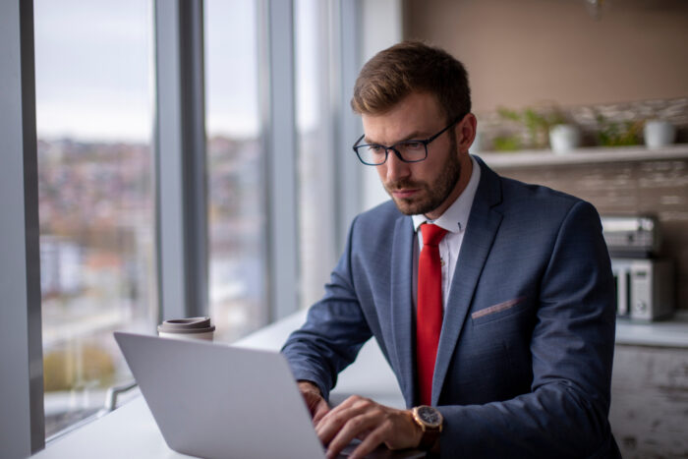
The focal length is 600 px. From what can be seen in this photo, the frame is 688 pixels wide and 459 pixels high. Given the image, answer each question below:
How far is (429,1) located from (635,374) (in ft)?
8.13

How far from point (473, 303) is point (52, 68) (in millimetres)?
1263

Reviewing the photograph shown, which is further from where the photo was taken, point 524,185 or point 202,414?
point 524,185

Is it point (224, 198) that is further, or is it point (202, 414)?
point (224, 198)

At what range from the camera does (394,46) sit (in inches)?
57.4

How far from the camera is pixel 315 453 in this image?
2.86ft

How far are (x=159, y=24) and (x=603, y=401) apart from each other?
1.75m

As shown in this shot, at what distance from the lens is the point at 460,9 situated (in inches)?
145

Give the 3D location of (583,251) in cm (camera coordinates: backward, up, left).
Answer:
(-128, -5, -51)

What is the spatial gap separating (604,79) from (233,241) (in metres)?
2.26

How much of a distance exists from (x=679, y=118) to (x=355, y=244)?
240 centimetres

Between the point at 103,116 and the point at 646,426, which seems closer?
the point at 103,116

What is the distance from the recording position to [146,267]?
204 centimetres

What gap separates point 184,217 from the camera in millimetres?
2076

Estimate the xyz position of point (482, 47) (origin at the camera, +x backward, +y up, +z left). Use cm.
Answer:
(-364, 110, -84)

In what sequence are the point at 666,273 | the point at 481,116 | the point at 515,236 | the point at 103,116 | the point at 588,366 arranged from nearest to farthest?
the point at 588,366
the point at 515,236
the point at 103,116
the point at 666,273
the point at 481,116

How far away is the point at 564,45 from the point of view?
3.44 meters

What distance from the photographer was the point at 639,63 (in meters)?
3.27

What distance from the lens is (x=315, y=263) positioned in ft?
11.4

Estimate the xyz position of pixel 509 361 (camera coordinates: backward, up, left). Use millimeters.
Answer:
(-1349, -296, -372)

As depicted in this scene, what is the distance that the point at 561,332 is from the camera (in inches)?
47.6

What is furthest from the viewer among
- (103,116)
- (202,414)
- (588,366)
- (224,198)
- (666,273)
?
(666,273)

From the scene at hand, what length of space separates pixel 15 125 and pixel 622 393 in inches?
102
